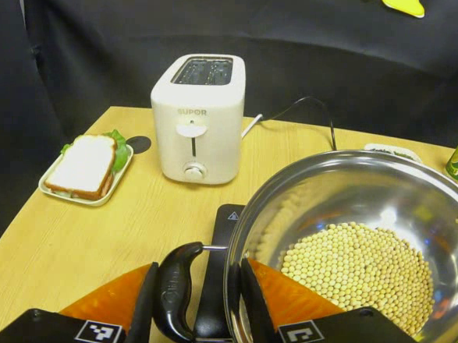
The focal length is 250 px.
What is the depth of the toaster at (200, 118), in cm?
30.3
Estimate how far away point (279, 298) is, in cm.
9.0
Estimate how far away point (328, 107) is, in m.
0.58
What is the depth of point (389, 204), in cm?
20.3
